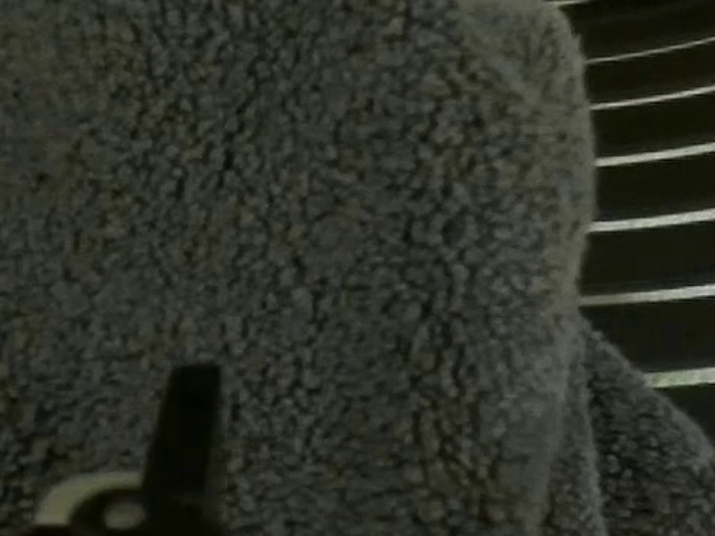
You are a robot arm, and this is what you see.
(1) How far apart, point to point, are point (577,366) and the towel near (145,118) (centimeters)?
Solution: Approximately 9 cm
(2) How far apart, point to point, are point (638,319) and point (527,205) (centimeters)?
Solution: Approximately 10 cm
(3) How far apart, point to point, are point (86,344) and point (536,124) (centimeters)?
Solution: Approximately 9 cm
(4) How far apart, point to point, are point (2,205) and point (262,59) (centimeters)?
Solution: Approximately 6 cm
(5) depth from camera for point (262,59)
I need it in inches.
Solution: Approximately 8 in
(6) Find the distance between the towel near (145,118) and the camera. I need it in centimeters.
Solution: Approximately 21 cm
